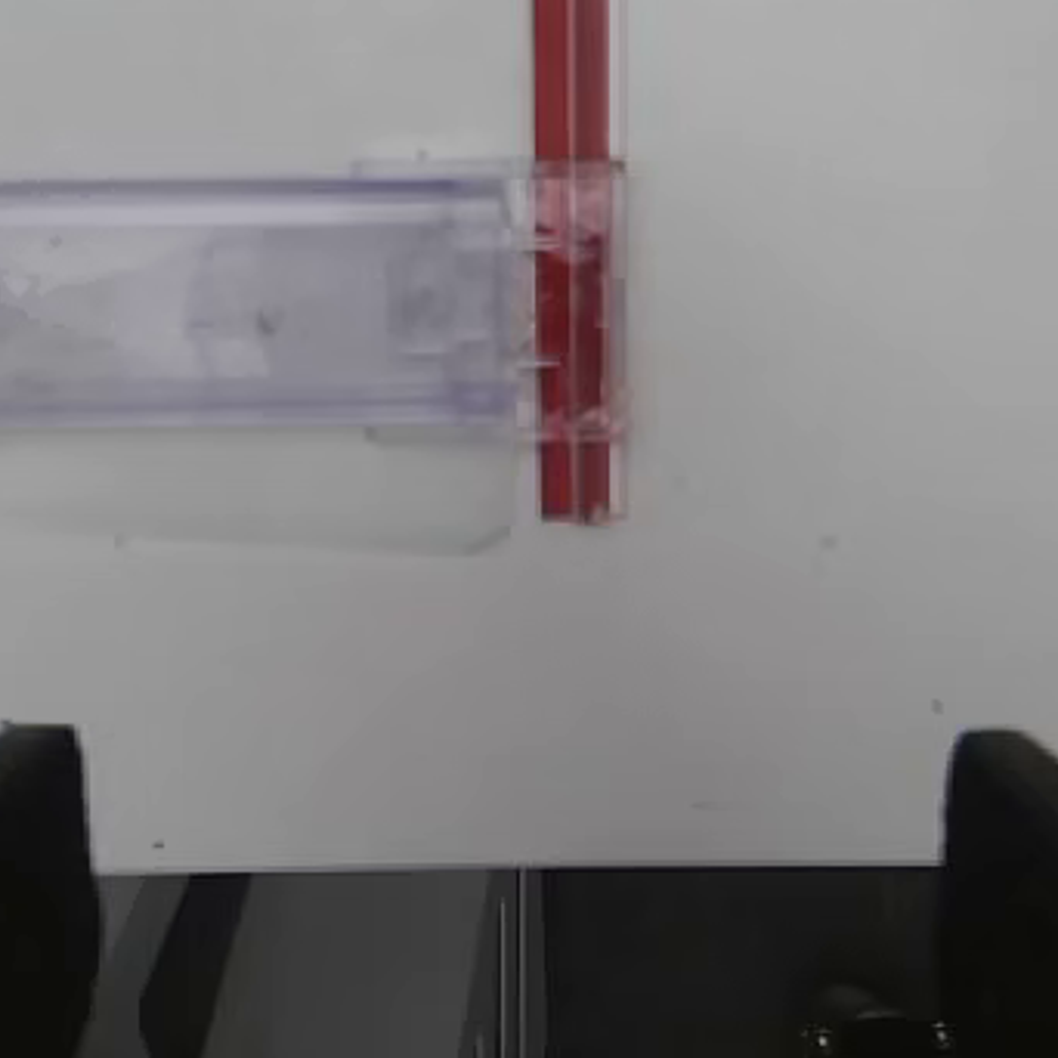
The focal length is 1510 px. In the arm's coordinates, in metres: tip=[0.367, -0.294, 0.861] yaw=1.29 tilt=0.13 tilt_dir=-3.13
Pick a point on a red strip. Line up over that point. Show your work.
Red strip: at (567, 385)
Spot straight below the gripper: (537, 484)
Gap right in the picture ≈ 0.004 m
Gap up in the picture ≈ 0.015 m
Picture right, in the arm's axes = (cos(yaw), sin(yaw)) = (cos(1.29), sin(1.29)) = (0.277, 0.961)
Picture up, in the arm's axes = (-sin(yaw), cos(yaw)) = (-0.961, 0.277)
Move = gap right * picture right + gap up * picture up = 0.004 * (0.277, 0.961) + 0.015 * (-0.961, 0.277) = (-0.013, 0.008) m
Goal = tip + move = (0.367, -0.294) + (-0.013, 0.008) = (0.354, -0.286) m
Distance to move = sqrt((-0.013)^2 + 0.008^2) = 0.015 m
Lined up already (within 0.02 m)? 0.015 < 0.02, so yes
